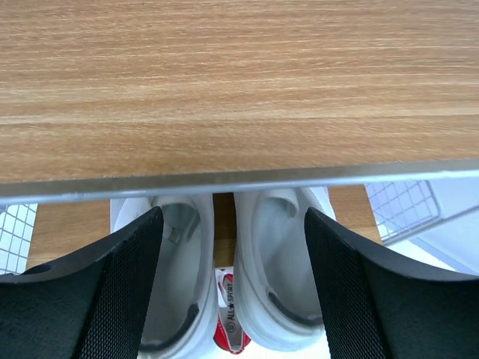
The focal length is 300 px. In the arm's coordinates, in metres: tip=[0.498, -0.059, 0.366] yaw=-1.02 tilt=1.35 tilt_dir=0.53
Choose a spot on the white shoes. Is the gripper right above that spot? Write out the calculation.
White shoes: at (179, 277)
Spot straight below the gripper: (233, 217)
Error right in the image ~ -0.025 m
Error up in the image ~ -0.024 m
Image right, in the arm's axes = (cos(yaw), sin(yaw)) = (cos(-1.02), sin(-1.02)) = (0.523, -0.852)
Image up, in the arm's axes = (-sin(yaw), cos(yaw)) = (0.852, 0.523)
Move = error right * image right + error up * image up = -0.025 * (0.523, -0.852) + (-0.024) * (0.852, 0.523) = (-0.034, 0.009) m
Target = tip + move = (0.498, -0.059) + (-0.034, 0.009) = (0.464, -0.050) m
Length of the move = sqrt((-0.034)**2 + 0.009**2) = 0.035 m
Lined up (within 0.02 m)? 0.035 >= 0.02, so no
